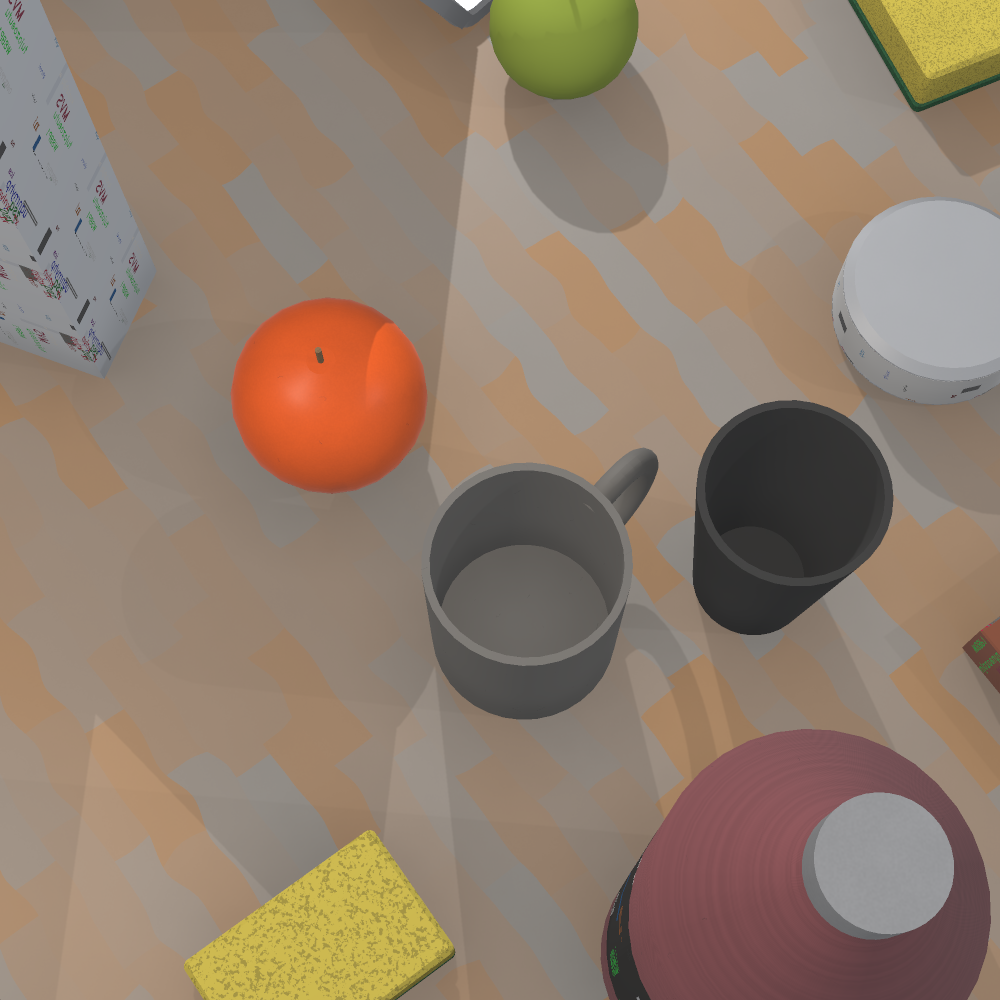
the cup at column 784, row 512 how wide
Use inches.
2.7 in
